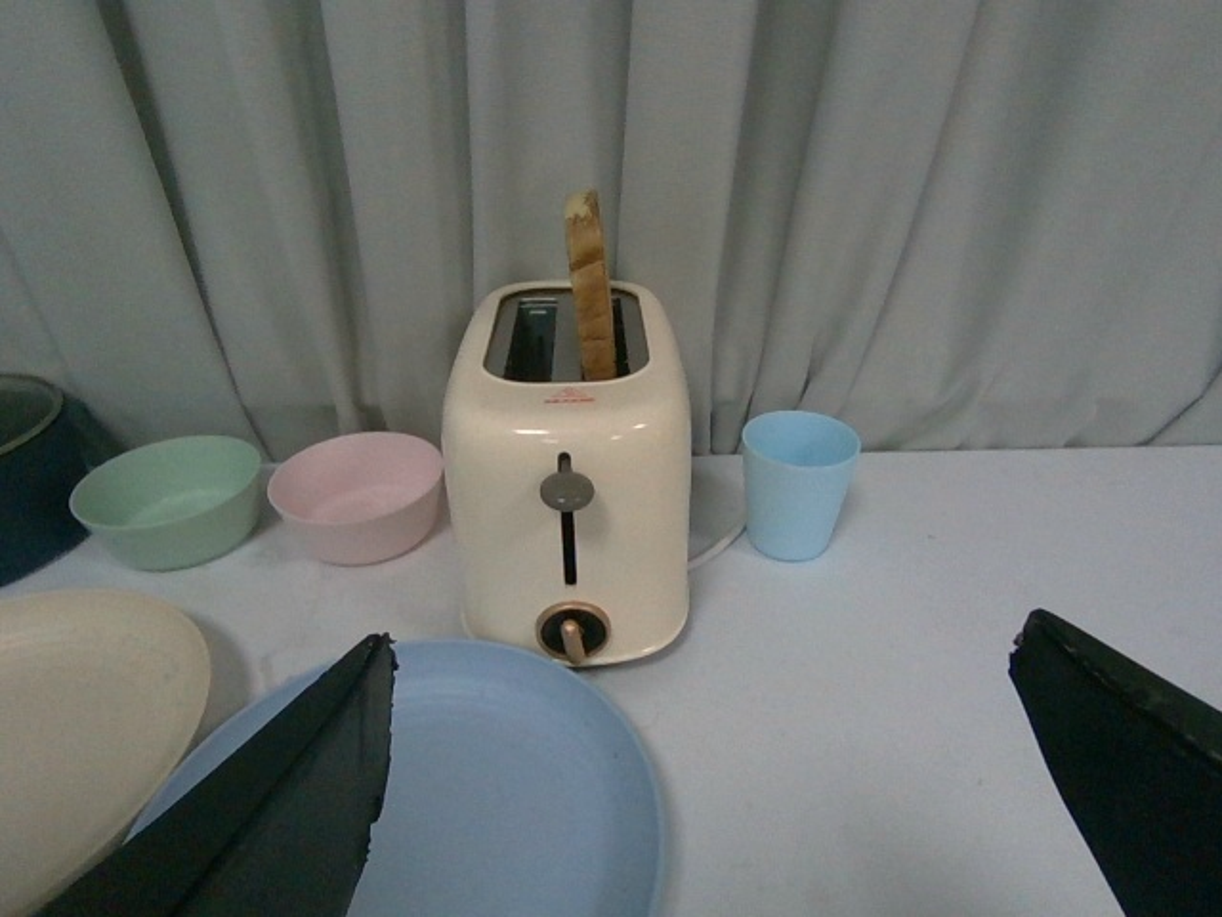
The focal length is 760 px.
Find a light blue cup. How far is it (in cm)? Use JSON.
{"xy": [791, 469], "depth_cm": 47.3}
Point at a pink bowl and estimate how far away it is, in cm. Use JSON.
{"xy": [358, 497], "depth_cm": 58.0}
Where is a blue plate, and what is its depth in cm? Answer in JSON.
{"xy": [524, 801], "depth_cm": 36.2}
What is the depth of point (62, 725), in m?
0.401
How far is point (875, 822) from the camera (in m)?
0.360
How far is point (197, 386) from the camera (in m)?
0.571
